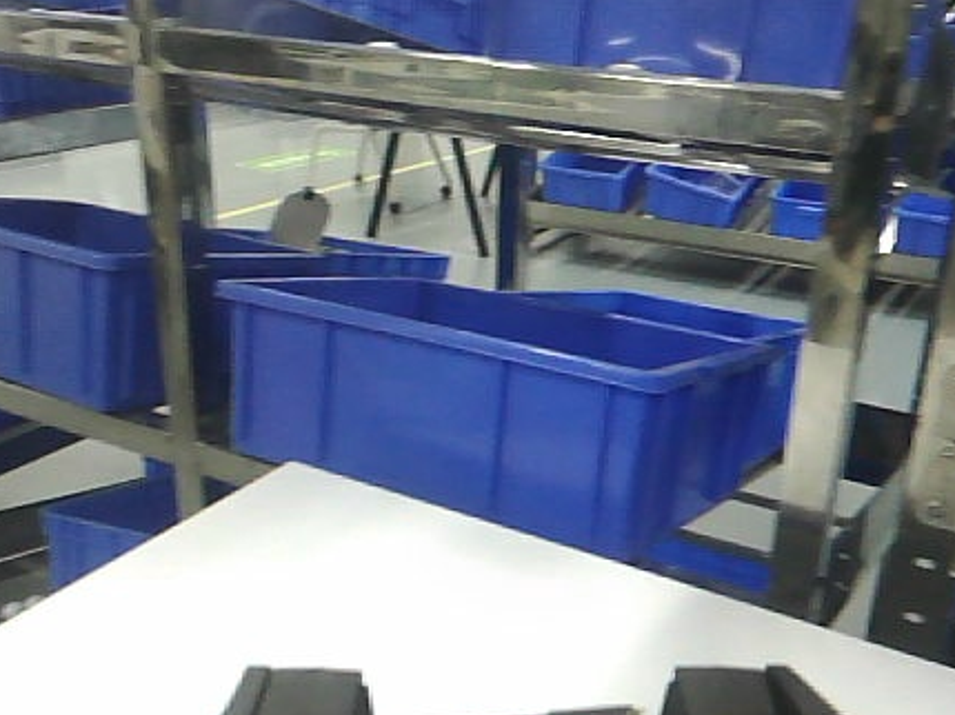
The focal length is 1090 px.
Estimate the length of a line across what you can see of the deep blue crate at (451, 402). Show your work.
Physical size ≈ 51.1 cm
Opposite edges: (235, 359), (740, 460)
Size in pixels = √((740 - 235)² + (460 - 359)²) = 515 px
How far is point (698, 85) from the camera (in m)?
0.766
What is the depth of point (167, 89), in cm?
100.0
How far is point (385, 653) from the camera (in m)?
0.712
